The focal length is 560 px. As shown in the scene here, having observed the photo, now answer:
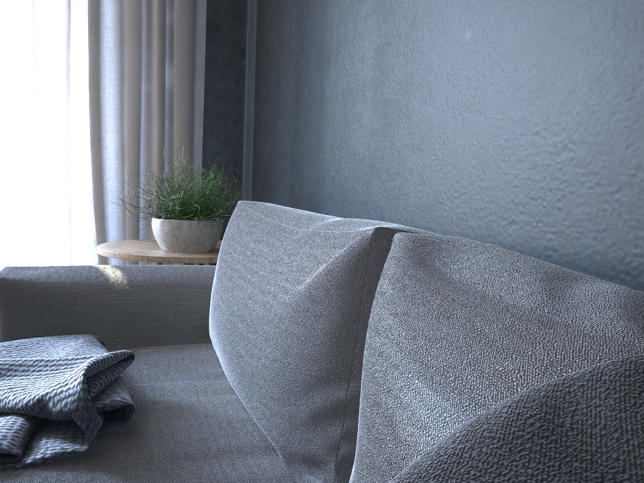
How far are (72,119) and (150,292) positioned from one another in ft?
4.26

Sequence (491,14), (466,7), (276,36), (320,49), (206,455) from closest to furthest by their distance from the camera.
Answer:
(206,455) < (491,14) < (466,7) < (320,49) < (276,36)

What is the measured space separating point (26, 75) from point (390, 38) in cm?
177

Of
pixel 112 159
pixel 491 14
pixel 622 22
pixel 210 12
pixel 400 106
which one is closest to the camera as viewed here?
pixel 622 22

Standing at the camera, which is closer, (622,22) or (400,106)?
(622,22)

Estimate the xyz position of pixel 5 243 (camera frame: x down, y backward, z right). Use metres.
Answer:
(-0.03, -2.36, -1.34)

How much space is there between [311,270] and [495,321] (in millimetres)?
363

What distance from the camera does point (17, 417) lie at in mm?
891

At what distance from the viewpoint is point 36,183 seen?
2.38 meters

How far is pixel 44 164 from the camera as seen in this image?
2379 millimetres

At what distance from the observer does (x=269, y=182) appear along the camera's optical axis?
238cm

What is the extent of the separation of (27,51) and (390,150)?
184 cm

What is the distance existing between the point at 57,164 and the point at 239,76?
0.97 metres

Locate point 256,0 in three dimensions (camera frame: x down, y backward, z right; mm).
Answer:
(-1182, -2635, -310)

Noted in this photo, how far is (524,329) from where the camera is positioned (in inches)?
16.4

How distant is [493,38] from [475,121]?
0.14m

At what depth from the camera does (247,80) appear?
2.81 metres

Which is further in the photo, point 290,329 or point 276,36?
point 276,36

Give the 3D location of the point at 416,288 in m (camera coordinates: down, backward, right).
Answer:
(0.04, -0.53, 0.09)

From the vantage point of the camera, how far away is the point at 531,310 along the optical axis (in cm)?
44

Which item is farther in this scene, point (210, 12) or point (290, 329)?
point (210, 12)

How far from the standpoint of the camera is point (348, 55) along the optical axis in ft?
5.11

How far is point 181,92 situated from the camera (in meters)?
2.53
